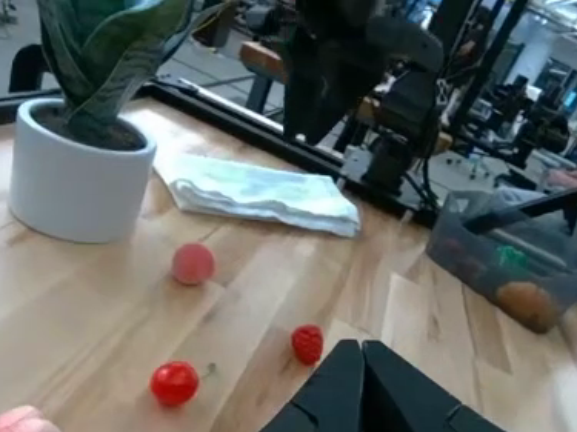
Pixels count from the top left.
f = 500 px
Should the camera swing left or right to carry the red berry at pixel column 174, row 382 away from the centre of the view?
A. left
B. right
B. right
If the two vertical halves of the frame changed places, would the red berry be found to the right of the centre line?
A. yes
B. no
A. yes
